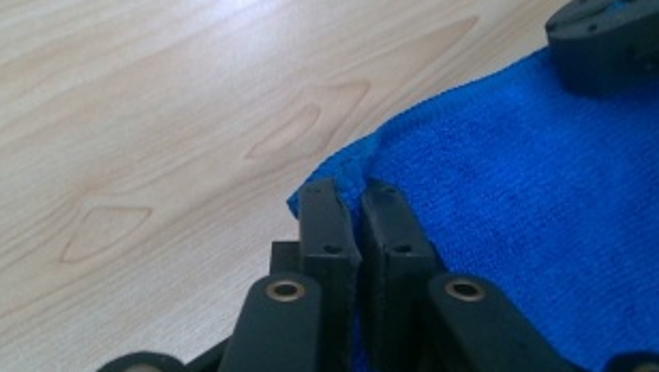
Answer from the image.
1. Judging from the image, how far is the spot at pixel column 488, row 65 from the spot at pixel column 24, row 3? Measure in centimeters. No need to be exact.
about 20 cm
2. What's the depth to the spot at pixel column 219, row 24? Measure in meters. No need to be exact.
about 0.20 m
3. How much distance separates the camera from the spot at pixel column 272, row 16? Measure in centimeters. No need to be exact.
about 21 cm
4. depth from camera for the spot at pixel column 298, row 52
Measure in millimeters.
about 196 mm
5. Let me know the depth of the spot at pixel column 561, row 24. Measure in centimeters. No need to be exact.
about 14 cm
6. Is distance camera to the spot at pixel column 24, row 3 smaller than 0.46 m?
yes
